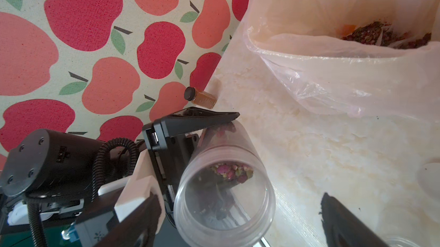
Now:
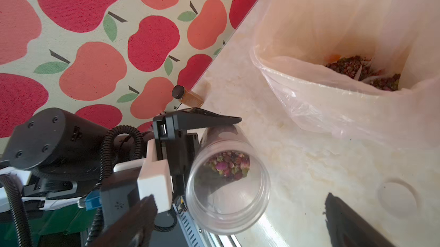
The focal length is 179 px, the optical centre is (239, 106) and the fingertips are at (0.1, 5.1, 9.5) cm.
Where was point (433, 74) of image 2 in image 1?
out of view
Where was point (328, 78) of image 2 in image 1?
[332, 47]
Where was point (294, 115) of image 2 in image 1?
[300, 98]
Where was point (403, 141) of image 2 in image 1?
[439, 111]
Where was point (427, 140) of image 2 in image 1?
out of view
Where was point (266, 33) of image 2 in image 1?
[258, 12]
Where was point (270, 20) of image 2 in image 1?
out of view
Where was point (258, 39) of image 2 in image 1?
[251, 21]
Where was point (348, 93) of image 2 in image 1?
[358, 61]
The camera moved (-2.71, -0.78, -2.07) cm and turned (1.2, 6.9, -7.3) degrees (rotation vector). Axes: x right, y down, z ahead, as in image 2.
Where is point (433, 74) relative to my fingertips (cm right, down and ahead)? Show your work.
Match in image 1: out of view, so can't triangulate
Estimated depth: about 16.5 cm
Right of the camera: about 18.0 cm
Down from the camera: about -2.8 cm
From the fingertips = (right, down, depth) - fingertips = (18.0, -2.8, 16.5) - (0.1, 5.1, 9.5) = (17.9, -7.9, 7.0) cm
If I closed now, would that point be between the fingertips? no
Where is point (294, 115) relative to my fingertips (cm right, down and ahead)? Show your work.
Match in image 1: (300, 98)
Lens distortion: small
Without the rotation = (300, 98) rotated by (-1.2, -6.9, 7.3) degrees = (277, 108)
Disparity in x = 277 - 294 = -17 px
Pixels from centre = 277 - 239 = 38 px
Depth = (focal length * move right - pixels from centre * move ahead) / disparity = (179 * (-2.71) - 38 * (-2.07)) / (-17) = (-485.09 - (-78.66)) / (-17) = -406.43 / (-17) = 23.9 cm
Right of the camera: about 7.5 cm
Down from the camera: about 1.2 cm
From the fingertips = (right, down, depth) - fingertips = (7.5, 1.2, 23.9) - (0.1, 5.1, 9.5) = (7.4, -3.9, 14.4) cm
If I closed now, would that point be between the fingertips? no
